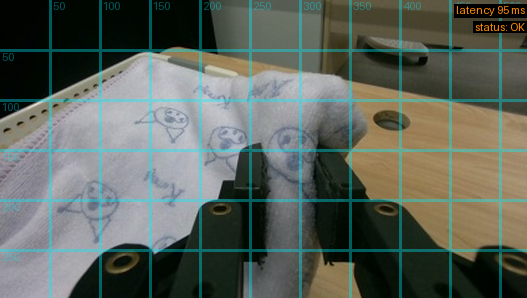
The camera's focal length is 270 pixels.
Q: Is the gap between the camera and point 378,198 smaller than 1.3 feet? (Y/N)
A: Y
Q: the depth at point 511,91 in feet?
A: Around 4.5 feet.
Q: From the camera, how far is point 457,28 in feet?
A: About 3.6 feet.
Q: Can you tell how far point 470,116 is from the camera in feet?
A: That's 1.2 feet.
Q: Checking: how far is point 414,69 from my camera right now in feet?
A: I'd say 5.3 feet.
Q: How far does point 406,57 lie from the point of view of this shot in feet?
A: Approximately 5.6 feet.
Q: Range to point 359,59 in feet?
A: It's 5.8 feet away.
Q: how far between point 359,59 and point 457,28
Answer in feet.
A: Best guess: 2.3 feet.
